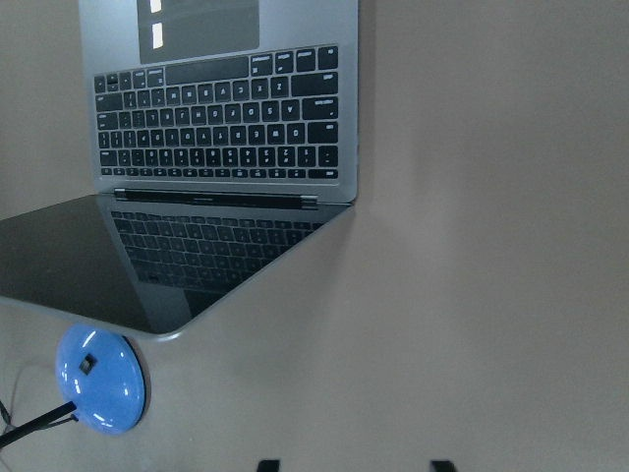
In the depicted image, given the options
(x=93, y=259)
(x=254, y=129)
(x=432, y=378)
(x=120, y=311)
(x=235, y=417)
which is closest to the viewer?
(x=120, y=311)

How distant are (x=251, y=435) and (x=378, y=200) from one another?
26.8 cm

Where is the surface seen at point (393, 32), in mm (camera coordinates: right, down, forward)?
(56, -146, 329)

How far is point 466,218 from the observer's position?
325mm

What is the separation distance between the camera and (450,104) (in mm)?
318

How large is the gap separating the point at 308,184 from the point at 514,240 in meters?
0.160

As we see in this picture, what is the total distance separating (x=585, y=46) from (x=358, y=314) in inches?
9.58

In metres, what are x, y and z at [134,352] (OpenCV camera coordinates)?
(-0.203, 0.132, 0.507)

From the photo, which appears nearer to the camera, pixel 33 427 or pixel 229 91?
pixel 229 91

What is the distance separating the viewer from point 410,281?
1.151ft

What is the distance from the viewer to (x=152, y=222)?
35.5 centimetres

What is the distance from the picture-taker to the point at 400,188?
343mm

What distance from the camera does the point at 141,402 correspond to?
0.503 metres

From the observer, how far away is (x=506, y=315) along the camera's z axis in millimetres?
322

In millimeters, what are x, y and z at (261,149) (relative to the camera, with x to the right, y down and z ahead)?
(-45, -71, 383)

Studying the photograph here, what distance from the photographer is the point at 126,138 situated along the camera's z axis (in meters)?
0.454

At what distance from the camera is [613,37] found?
0.271m

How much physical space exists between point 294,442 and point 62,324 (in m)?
0.334

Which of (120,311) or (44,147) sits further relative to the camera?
(44,147)

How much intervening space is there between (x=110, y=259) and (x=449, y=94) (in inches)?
9.88

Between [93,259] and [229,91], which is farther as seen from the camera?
[229,91]

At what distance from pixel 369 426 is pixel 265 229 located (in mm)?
199

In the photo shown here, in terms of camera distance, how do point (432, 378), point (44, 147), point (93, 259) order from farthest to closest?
point (44, 147) → point (432, 378) → point (93, 259)
